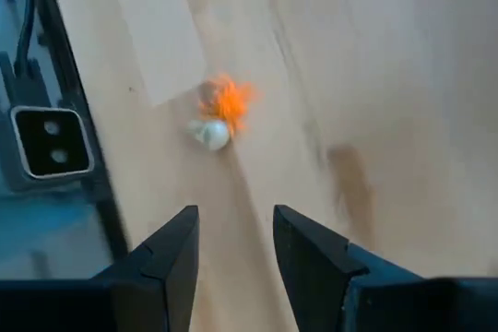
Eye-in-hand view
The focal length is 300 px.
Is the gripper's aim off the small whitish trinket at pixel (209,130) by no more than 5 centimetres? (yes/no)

Yes.

